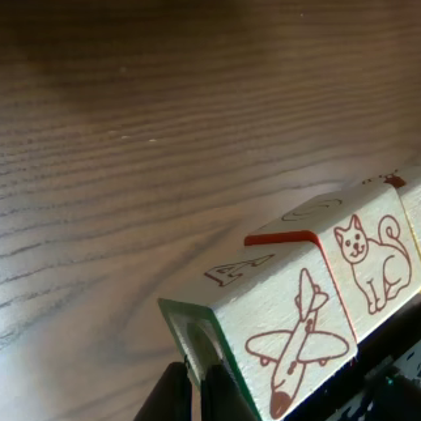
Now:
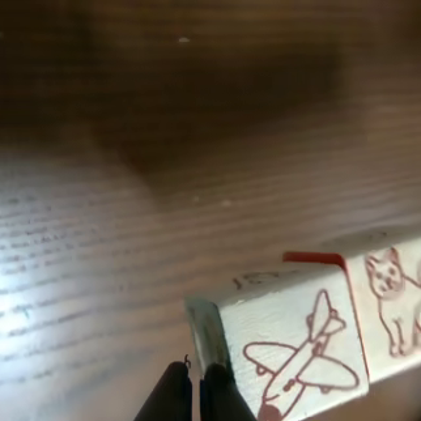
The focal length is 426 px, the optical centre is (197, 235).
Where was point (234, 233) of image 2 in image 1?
[163, 168]
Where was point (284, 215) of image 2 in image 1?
[207, 151]
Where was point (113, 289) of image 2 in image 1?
[58, 222]
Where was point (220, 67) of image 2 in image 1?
[134, 15]
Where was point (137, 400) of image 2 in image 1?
[92, 329]
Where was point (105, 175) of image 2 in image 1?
[39, 115]
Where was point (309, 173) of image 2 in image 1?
[225, 112]
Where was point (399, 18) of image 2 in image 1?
out of view
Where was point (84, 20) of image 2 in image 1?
out of view
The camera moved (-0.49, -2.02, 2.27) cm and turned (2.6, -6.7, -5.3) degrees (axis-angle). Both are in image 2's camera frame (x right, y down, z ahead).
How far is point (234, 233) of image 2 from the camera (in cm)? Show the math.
Same point in image 1: (163, 168)
Lens distortion: small
Corrected for the turn = (163, 168) rotated by (-2.6, 6.7, 5.3) degrees = (218, 187)
Shift in y = 187 - 233 = -46 px
Pixels from centre = 187 - 235 = -48 px
Depth = (focal length * move down - pixels from centre * move ahead) / shift = (426 * (-2.02) - (-48) * 2.27) / (-46) = (-860.52 - (-108.96)) / (-46) = -751.56 / (-46) = 16.3 cm
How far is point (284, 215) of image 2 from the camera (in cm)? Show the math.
Same point in image 1: (207, 151)
Lens distortion: small
Corrected for the turn = (207, 151) rotated by (-2.6, 6.7, 5.3) degrees = (264, 174)
Shift in y = 174 - 215 = -41 px
Pixels from centre = 174 - 235 = -61 px
Depth = (focal length * move down - pixels from centre * move ahead) / shift = (426 * (-2.02) - (-61) * 2.27) / (-41) = (-860.52 - (-138.47)) / (-41) = -722.05 / (-41) = 17.6 cm
